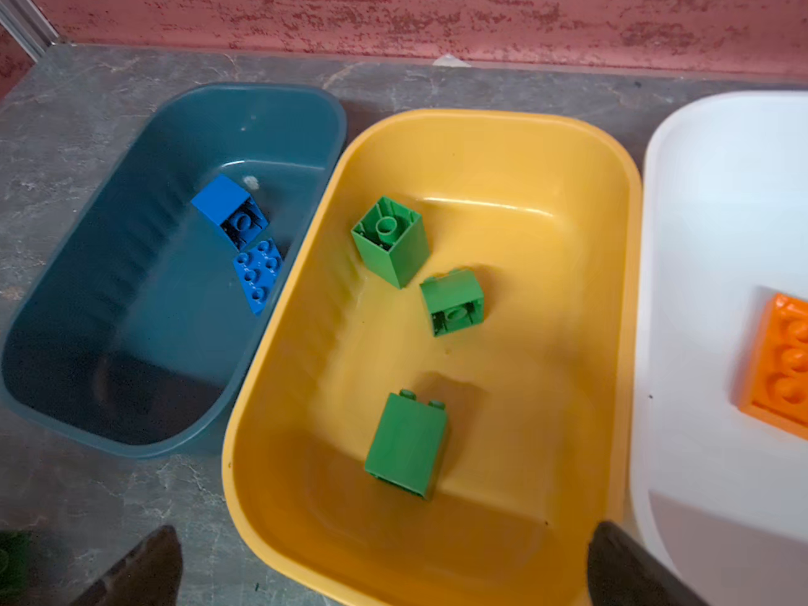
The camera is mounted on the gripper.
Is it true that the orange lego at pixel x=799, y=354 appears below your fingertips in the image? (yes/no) no
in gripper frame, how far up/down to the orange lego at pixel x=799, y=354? down by 2.1 centimeters
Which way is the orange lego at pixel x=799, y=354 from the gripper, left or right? right
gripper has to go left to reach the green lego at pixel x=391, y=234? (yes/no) no
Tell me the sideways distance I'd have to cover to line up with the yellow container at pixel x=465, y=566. right by 4.5 centimeters
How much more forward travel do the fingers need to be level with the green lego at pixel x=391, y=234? 18.1 centimeters
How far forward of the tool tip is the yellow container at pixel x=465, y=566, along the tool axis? 6.8 centimeters
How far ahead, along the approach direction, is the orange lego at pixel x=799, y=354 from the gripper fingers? 11.0 centimeters
